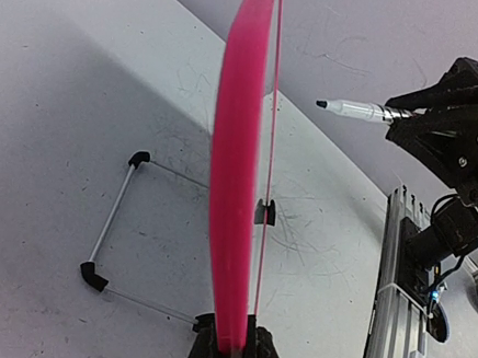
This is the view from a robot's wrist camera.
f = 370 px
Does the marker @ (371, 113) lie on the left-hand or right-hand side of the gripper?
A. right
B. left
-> A. right
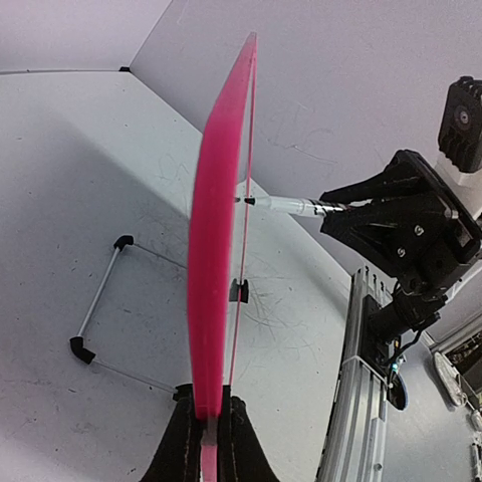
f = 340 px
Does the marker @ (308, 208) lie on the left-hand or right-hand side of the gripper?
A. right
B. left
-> A. right
